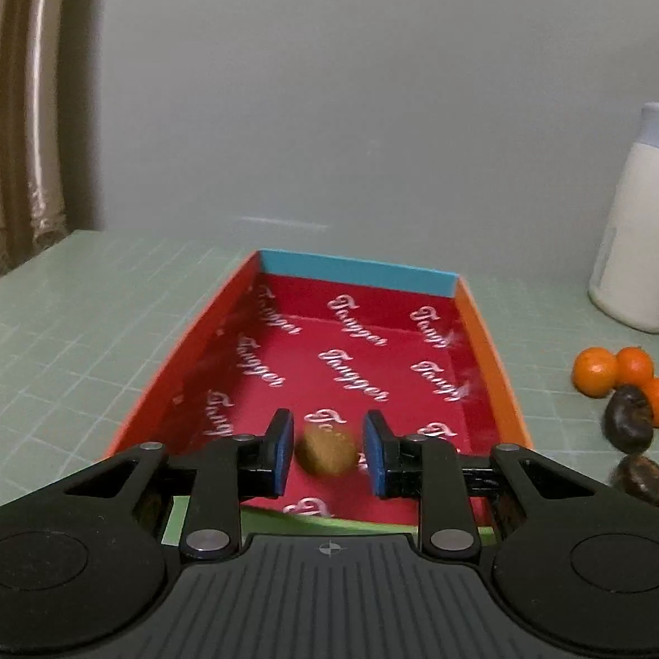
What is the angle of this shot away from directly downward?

60 deg.

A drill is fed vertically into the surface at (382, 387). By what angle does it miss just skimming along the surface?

90 deg.

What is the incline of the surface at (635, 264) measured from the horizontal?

90 deg.

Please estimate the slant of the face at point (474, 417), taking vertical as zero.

3 deg.

